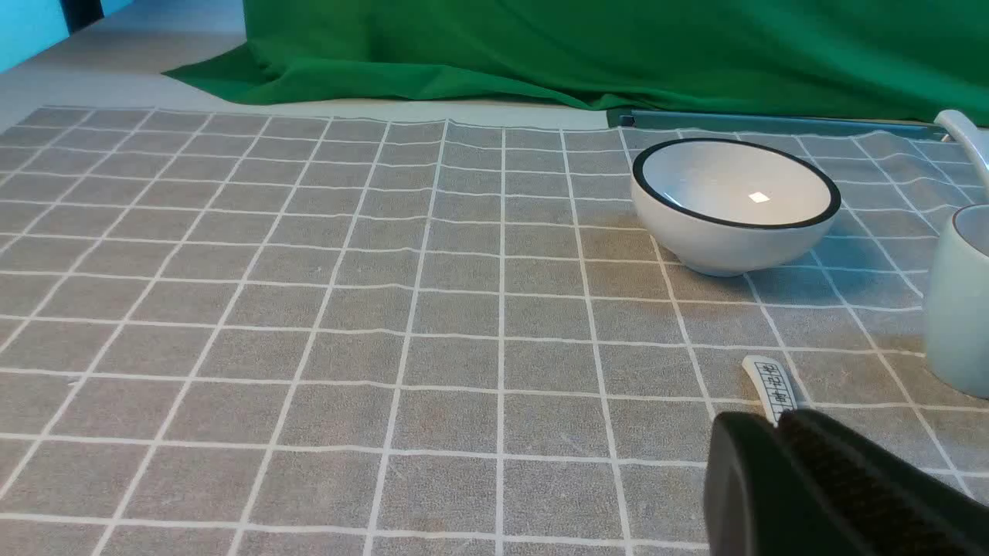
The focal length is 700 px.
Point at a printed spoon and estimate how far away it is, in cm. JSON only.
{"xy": [772, 382], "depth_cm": 32.9}
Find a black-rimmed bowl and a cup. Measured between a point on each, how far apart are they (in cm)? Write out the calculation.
Black-rimmed bowl: pixel (734, 203), depth ≈ 43.9 cm
Cup: pixel (961, 309), depth ≈ 31.7 cm
Offset across the image ≈ 8.8 cm
Depth offset = 43.9 - 31.7 = 12.2 cm
Total distance = √(offset across the image² + depth offset²) = √(8.8² + 12.2²) = 15.0 cm
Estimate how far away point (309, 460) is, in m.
0.296
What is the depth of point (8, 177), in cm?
49.8
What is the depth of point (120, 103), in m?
0.619
